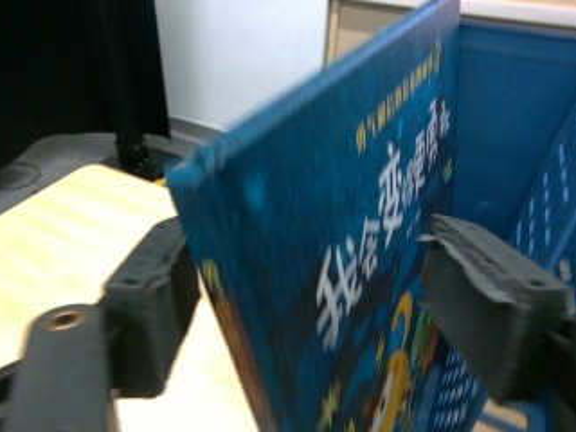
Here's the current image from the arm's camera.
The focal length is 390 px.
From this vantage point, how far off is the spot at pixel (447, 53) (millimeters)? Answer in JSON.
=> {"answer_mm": 203}
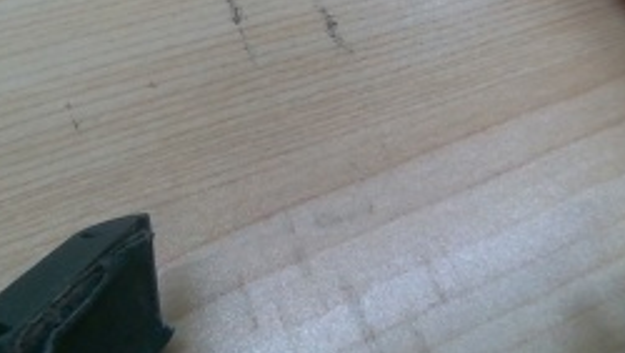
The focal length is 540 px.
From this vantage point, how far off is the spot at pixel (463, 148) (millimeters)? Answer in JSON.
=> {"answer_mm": 119}
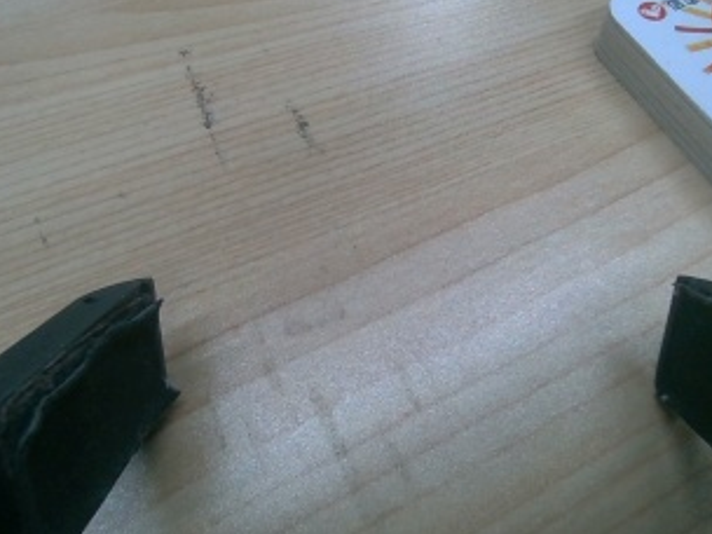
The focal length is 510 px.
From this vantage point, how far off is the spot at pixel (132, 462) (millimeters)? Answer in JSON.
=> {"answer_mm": 92}
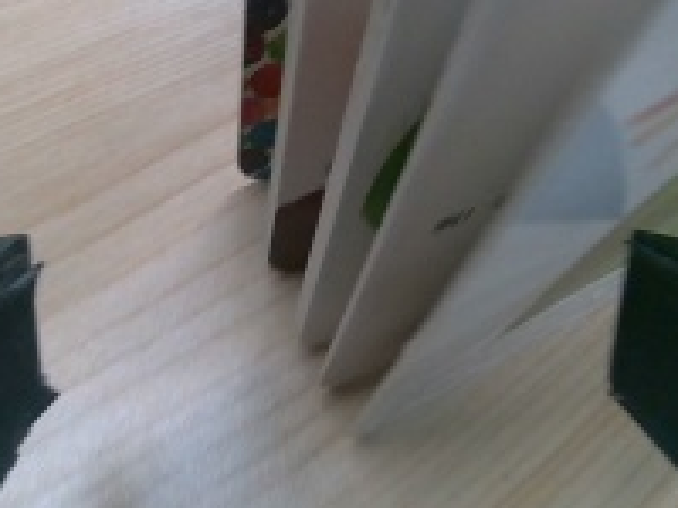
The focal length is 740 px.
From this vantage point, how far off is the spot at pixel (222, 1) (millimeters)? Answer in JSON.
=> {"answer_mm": 197}
